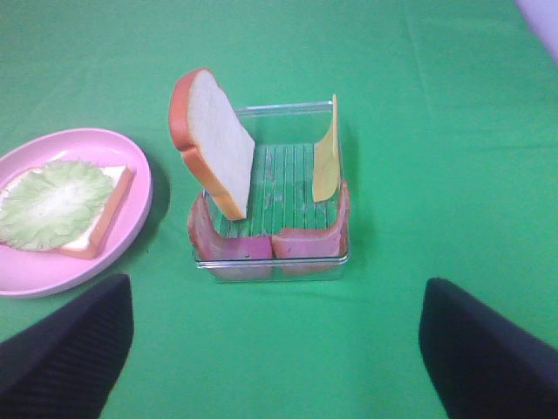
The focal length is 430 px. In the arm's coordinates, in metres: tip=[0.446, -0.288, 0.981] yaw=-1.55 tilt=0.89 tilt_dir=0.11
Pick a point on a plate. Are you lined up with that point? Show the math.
Plate: at (30, 274)
Going straight down, the gripper lands at: (304, 399)
Error right in the picture ≈ -0.262 m
Error up in the picture ≈ 0.114 m
Picture right, in the arm's axes = (cos(yaw), sin(yaw)) = (cos(-1.55), sin(-1.55)) = (0.021, -1.000)
Picture up, in the arm's axes = (-sin(yaw), cos(yaw)) = (1.000, 0.021)
Move = error right · picture right + error up · picture up = -0.262 · (0.021, -1.000) + 0.114 · (1.000, 0.021) = (0.108, 0.264) m
New position = tip + move = (0.446, -0.288) + (0.108, 0.264) = (0.554, -0.024) m
Distance to move = √(0.108² + 0.264²) = 0.285 m
Lined up (within 0.02 m)? 0.285 ≥ 0.02, so no
